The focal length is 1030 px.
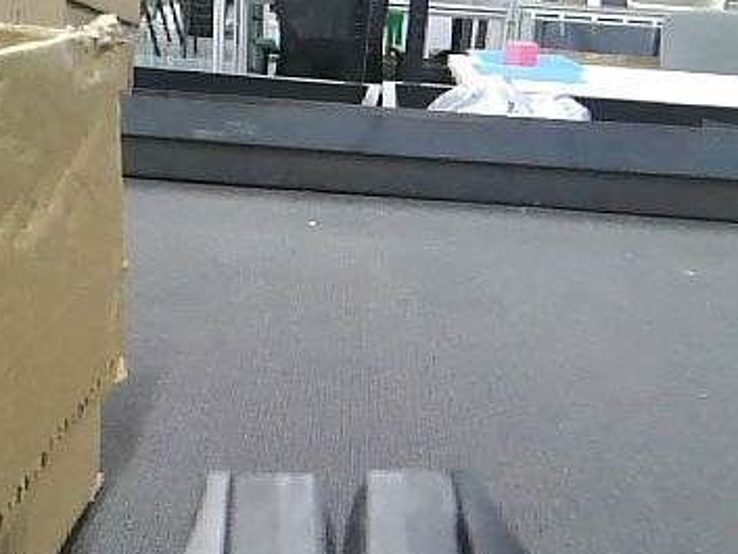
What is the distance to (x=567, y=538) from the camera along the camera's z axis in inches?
17.60

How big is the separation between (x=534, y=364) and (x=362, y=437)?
15.0cm

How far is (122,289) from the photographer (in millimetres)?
446

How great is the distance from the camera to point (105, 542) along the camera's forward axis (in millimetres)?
414

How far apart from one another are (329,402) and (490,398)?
90mm

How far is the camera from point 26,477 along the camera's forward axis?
32.0 centimetres

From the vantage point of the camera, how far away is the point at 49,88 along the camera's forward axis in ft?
0.949

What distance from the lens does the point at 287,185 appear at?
1032mm

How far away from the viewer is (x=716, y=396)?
600 mm

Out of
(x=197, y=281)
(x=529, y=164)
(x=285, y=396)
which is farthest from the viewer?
(x=529, y=164)

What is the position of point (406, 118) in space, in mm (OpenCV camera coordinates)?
(36, -154, 1004)

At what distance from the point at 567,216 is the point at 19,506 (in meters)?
0.712

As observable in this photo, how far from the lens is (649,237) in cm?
89.6

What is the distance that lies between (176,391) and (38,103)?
0.985 feet

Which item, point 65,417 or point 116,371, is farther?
point 116,371

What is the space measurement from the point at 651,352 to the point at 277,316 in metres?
0.239

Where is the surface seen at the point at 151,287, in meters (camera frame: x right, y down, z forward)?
(-0.152, 0.007, 0.719)

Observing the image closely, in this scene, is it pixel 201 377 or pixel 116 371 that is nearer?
pixel 116 371

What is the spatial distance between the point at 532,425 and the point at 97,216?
0.273 metres

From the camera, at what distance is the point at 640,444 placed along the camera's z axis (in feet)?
1.752

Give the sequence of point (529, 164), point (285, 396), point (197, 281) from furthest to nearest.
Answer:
1. point (529, 164)
2. point (197, 281)
3. point (285, 396)

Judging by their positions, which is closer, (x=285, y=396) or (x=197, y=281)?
(x=285, y=396)

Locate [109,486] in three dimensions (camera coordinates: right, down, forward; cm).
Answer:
(-11.6, 9.3, 46.0)
